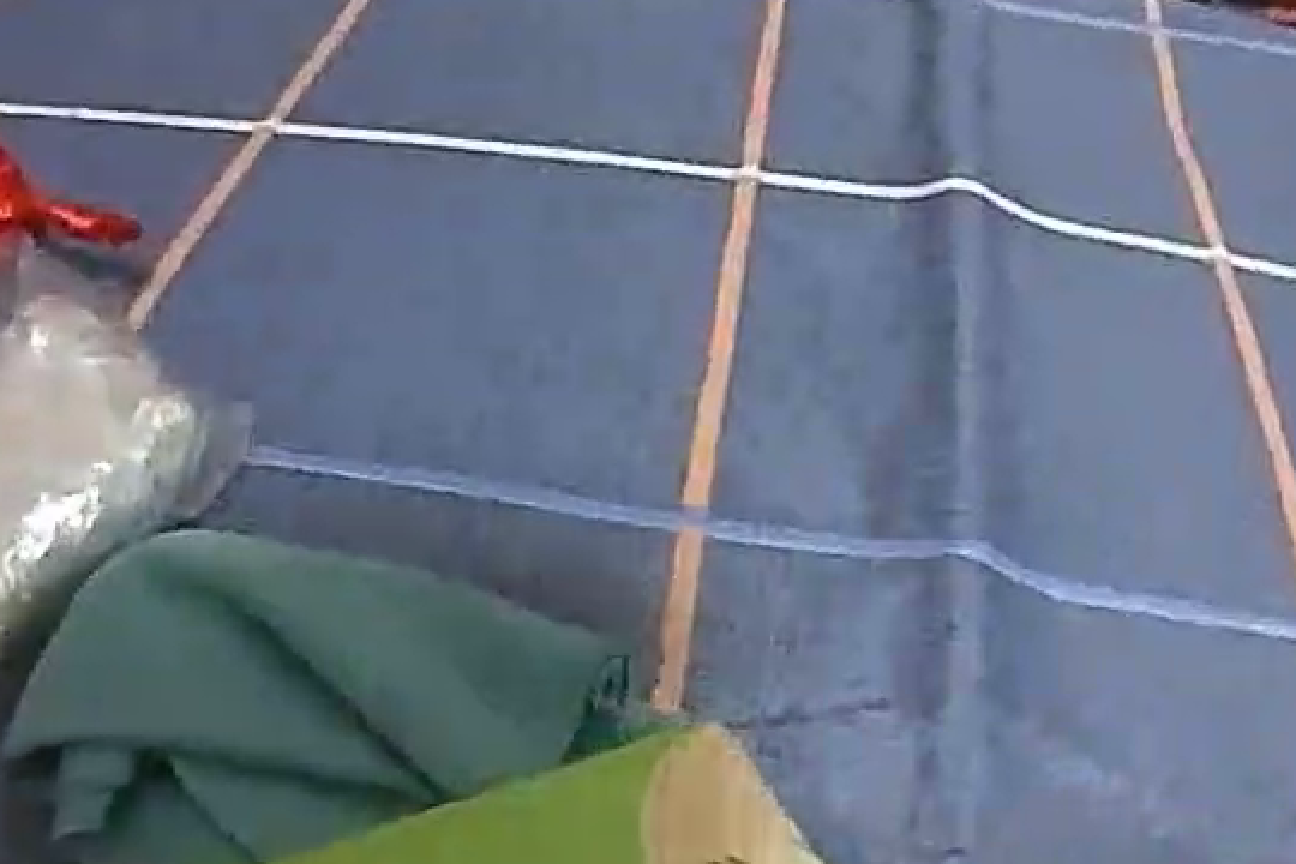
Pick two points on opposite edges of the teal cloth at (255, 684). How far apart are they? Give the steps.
Actual size ≈ 5.7 cm
Endpoints: (12, 765), (505, 602)
Size in pixels = √((505 - 12)² + (765 - 602)²) = 519 px
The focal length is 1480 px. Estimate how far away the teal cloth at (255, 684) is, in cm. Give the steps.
Distance from the camera = focal length · actual size / size in pixels = 1480 · 5.7 / 519 = 16.3 cm
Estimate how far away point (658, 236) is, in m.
0.239
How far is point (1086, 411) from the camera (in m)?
0.209
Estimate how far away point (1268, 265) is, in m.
0.238
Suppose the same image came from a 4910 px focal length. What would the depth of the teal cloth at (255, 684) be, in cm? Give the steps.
Distance from the camera = focal length · actual size / size in pixels = 4910 · 5.7 / 519 = 53.9 cm
